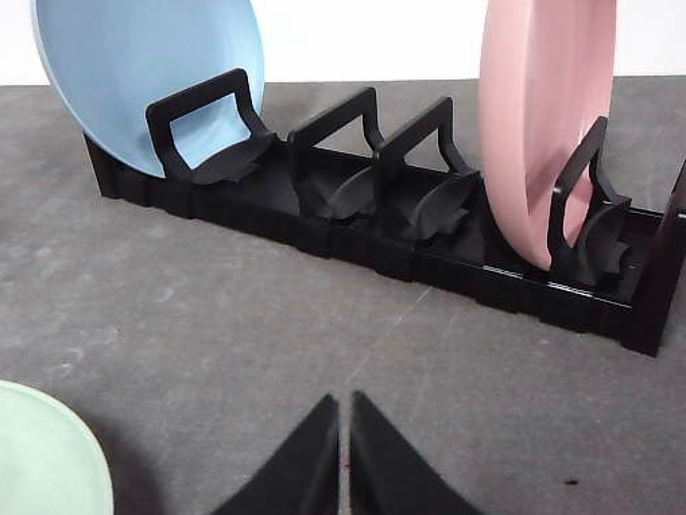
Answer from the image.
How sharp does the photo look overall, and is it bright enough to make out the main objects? It is a little soft and grainy, but bright enough to make out the main objects.
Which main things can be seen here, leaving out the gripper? Black rack, blue plate, pink plate, pale green dish, grey surface
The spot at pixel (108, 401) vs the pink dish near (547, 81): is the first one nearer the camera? Yes.
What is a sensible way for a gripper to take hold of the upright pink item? Pinch it gently by its exposed upper rim and lift it straight up.
